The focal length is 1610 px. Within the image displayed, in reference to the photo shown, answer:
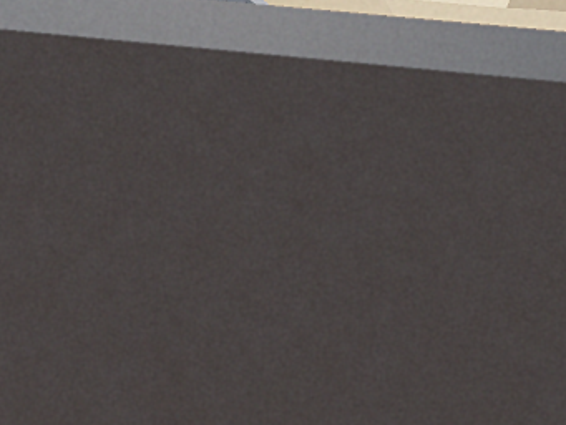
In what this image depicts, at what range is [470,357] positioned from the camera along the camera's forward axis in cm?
56.7

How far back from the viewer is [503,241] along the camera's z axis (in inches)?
20.22

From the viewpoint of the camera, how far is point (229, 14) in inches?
18.62

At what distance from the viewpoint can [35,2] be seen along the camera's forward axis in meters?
0.48
